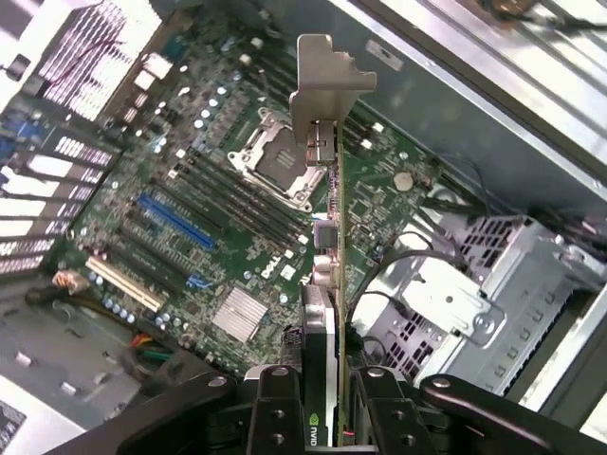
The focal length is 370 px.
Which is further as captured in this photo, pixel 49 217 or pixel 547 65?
pixel 547 65

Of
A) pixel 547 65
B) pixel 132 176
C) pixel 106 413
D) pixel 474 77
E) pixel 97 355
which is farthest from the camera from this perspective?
pixel 547 65

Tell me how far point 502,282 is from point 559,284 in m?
0.049

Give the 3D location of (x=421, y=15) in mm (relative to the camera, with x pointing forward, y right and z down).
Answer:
(411, 132, -240)

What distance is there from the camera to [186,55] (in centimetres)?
38.2

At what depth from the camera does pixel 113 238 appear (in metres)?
0.386

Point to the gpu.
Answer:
(333,245)

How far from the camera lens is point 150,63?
0.354 m

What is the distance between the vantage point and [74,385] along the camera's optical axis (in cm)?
27.4

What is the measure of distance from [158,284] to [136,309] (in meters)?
0.035

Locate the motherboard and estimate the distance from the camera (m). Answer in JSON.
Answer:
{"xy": [170, 179], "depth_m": 0.385}

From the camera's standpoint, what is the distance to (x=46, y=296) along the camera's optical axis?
32.8 centimetres

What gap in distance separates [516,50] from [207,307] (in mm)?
442

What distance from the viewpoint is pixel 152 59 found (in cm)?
35.4

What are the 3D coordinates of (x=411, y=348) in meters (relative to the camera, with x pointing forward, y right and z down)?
(0.361, 0.105, 0.113)

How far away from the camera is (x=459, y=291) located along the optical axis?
0.314 m

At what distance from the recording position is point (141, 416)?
0.082 m

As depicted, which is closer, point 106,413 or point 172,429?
point 172,429

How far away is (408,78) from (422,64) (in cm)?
3.9
